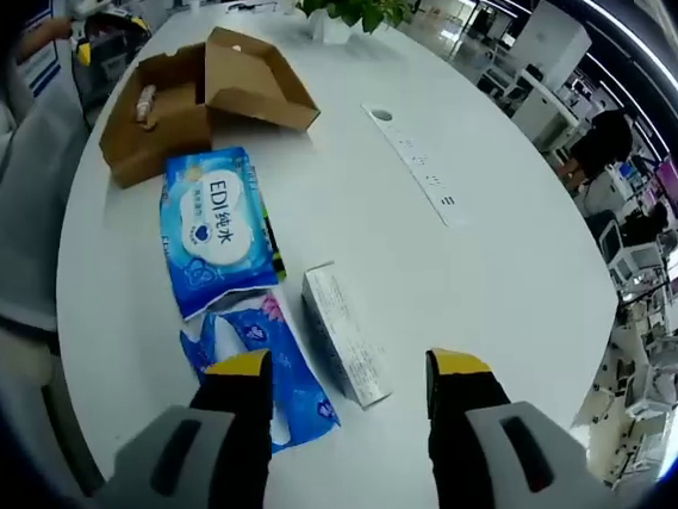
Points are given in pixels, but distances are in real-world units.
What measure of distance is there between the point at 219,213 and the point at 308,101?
226mm

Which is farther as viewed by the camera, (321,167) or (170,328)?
(321,167)

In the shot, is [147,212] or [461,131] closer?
[147,212]

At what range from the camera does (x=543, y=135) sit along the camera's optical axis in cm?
188.4

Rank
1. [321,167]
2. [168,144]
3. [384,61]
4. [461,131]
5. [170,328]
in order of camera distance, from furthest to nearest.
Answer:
[384,61] > [461,131] > [321,167] > [168,144] > [170,328]

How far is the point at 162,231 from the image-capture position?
214 mm

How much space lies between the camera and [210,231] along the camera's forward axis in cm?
22.2

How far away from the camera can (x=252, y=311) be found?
0.626 ft

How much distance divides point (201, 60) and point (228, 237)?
0.441 meters

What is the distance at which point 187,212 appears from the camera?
0.736 ft

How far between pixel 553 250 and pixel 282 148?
0.545 m

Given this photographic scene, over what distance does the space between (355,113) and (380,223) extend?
0.240 m

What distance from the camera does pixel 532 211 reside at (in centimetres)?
41.0

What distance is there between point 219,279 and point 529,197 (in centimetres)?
59.7

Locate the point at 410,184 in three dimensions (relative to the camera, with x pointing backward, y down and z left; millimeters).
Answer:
(-352, -104, -106)

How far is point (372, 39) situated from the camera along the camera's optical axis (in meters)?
0.683

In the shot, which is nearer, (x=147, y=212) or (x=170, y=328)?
(x=170, y=328)

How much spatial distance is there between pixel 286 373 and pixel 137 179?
0.319 metres

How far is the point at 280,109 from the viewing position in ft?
0.908

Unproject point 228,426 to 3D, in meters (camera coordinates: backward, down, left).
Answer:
(-0.057, 0.052, 0.034)

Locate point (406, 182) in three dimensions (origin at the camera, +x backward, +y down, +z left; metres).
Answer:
(-0.352, -0.106, -0.101)

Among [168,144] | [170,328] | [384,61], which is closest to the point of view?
[170,328]

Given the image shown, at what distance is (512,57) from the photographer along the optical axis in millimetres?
1832
